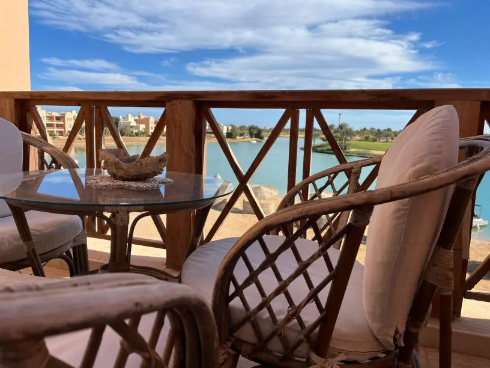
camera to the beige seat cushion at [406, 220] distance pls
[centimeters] 103.4 cm.
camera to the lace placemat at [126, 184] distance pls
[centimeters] 159.8 cm.
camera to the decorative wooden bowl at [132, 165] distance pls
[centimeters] 164.5 cm.
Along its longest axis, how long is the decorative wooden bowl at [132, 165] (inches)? Roughly 7.9 in.
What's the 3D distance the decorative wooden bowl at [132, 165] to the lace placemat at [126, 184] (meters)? Around 0.078 m, point to point.
